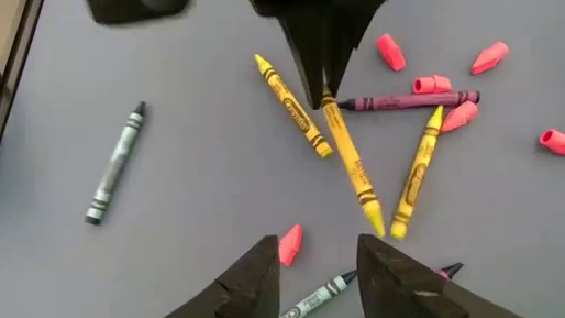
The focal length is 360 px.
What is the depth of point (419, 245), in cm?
21.7
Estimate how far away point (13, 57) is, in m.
0.28
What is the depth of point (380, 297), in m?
0.09
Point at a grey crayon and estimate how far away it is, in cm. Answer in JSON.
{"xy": [113, 163], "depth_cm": 24.9}
